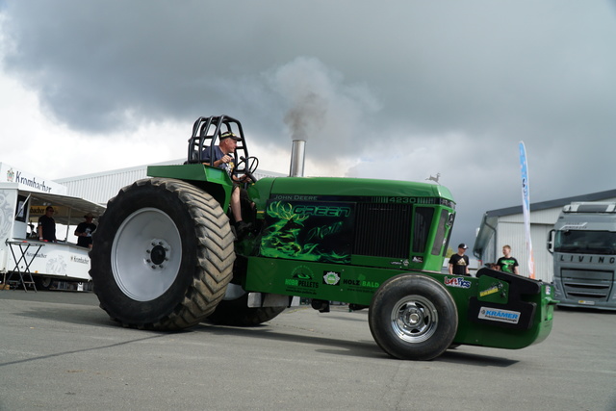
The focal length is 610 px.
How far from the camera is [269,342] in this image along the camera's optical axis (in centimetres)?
673

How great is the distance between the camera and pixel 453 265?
12609mm

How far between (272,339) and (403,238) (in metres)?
1.91

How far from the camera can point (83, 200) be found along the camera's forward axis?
51.4 feet

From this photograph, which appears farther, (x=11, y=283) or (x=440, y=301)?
(x=11, y=283)

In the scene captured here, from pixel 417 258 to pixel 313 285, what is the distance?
1.19m

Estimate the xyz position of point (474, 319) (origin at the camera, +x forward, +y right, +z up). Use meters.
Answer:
(6.06, 1.64, -1.12)

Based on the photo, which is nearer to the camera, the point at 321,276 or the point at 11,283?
the point at 321,276

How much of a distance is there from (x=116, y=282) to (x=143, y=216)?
0.85 meters

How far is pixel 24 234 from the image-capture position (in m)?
14.8

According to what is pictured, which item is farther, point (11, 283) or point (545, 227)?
point (545, 227)

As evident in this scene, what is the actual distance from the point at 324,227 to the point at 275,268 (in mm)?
738

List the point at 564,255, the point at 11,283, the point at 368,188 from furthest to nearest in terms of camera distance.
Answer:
1. the point at 564,255
2. the point at 11,283
3. the point at 368,188

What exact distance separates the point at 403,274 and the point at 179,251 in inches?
104

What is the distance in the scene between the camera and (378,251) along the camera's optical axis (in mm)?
6820

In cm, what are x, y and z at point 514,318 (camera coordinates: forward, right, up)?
(596, 200, -109)

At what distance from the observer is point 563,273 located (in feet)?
66.5

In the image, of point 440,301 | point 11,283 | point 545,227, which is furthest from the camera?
point 545,227

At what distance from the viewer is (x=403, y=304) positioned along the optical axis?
6.07 m

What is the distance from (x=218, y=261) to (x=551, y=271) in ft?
91.2

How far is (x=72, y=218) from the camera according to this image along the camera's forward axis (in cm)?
1992

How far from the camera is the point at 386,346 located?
603 centimetres

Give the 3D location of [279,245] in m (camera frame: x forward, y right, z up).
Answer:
(7.20, -0.33, -0.47)
